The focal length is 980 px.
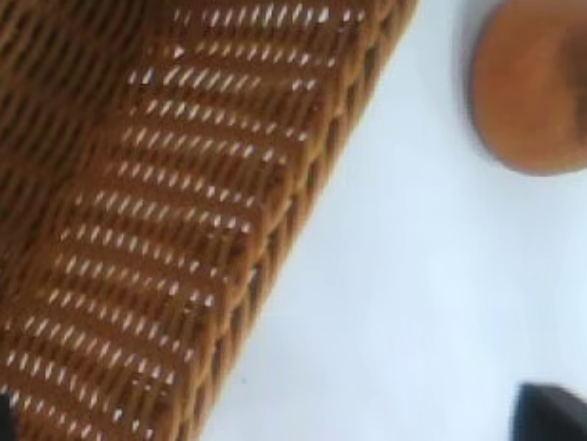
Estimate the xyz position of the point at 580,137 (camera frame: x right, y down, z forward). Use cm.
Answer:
(12.7, -3.7, 44.2)

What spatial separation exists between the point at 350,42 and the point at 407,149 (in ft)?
0.516

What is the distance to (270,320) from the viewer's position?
39.9 centimetres

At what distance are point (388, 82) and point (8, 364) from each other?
20.8cm

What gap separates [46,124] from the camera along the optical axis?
1.019 feet

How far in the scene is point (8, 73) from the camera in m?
0.298

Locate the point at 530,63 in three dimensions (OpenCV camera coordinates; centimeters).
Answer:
(10.4, -6.9, 43.7)

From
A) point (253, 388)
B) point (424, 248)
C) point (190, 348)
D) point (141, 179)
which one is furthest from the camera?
point (424, 248)

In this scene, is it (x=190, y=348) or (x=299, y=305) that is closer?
(x=190, y=348)

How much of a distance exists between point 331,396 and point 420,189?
0.102 m

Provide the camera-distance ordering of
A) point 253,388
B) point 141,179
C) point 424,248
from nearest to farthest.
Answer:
point 141,179, point 253,388, point 424,248

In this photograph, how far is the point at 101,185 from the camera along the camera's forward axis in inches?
12.14

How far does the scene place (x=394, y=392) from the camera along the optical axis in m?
0.455

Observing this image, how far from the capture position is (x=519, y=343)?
514 millimetres

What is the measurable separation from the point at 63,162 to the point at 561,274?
0.309m

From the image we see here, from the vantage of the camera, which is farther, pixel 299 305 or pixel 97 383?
pixel 299 305

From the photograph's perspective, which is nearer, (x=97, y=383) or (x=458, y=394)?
(x=97, y=383)

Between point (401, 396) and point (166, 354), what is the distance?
21.6 cm

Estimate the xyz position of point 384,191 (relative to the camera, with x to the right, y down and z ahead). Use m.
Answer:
(0.040, -0.013, 0.432)

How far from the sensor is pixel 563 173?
468mm

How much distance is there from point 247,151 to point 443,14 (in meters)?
0.187

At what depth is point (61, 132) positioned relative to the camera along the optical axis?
1.032 ft

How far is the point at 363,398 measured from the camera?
44.2 centimetres
